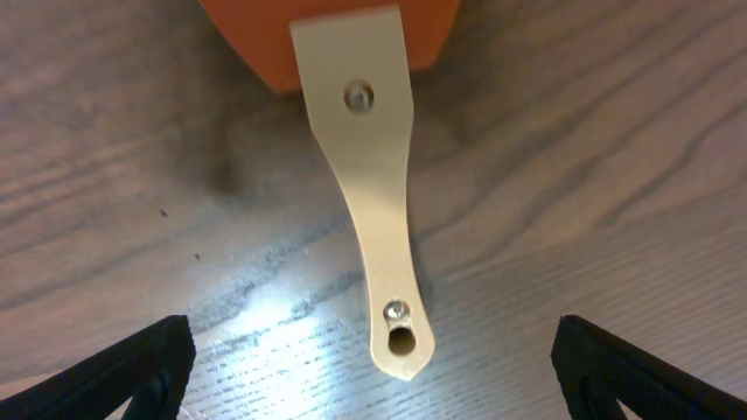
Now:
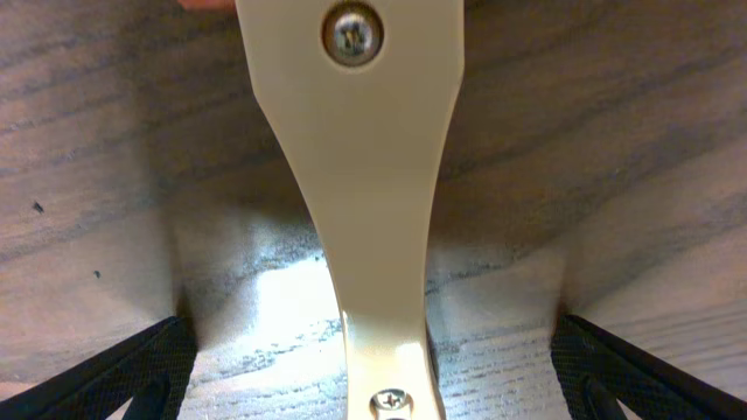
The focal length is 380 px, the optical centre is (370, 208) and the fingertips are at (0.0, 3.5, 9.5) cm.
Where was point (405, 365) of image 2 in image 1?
[403, 276]
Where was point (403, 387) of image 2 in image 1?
[402, 298]
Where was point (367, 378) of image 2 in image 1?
[378, 294]
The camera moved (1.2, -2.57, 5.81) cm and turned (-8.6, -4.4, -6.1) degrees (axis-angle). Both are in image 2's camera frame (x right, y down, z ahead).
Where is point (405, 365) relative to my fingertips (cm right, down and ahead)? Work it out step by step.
In image 1: (403, 276)
Lens distortion: small
Without the rotation = (403, 276) rotated by (8.6, 4.4, 6.1) degrees = (428, 223)
Disparity in y = 223 - 365 = -142 px
Pixels from centre = 223 - 208 = 15 px
Depth = (focal length * move down - pixels from centre * move ahead) / disparity = (380 * (-2.57) - 15 * 5.81) / (-142) = (-976.6 - 87.15) / (-142) = -1063.75 / (-142) = 7.5 cm
Right of the camera = (x - centre x) * depth / focal length = (405 - 370) * 7.5 / 380 = 0.7 cm
Down from the camera = (y - centre y) * depth / focal length = (365 - 208) * 7.5 / 380 = 3.1 cm
From the fingertips = (right, down, depth) - fingertips = (0.7, 3.1, 7.5) - (0.0, 3.5, 9.5) = (0.7, -0.4, -2.0) cm
Between the fingers? maybe
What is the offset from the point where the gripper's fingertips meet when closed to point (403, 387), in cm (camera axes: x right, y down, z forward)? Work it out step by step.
In image 1: (402, 298)
Lens distortion: small
Without the rotation = (402, 298) rotated by (8.6, 4.4, 6.1) degrees = (424, 244)
Disparity in y = 244 - 387 = -143 px
Pixels from centre = 244 - 208 = 36 px
Depth = (focal length * move down - pixels from centre * move ahead) / disparity = (380 * (-2.57) - 36 * 5.81) / (-143) = (-976.6 - 209.16) / (-143) = -1185.76 / (-143) = 8.3 cm
Right of the camera = (x - centre x) * depth / focal length = (403 - 370) * 8.3 / 380 = 0.7 cm
Down from the camera = (y - centre y) * depth / focal length = (387 - 208) * 8.3 / 380 = 3.9 cm
From the fingertips = (right, down, depth) - fingertips = (0.7, 3.9, 8.3) - (0.0, 3.5, 9.5) = (0.7, 0.4, -1.2) cm
Between the fingers? yes
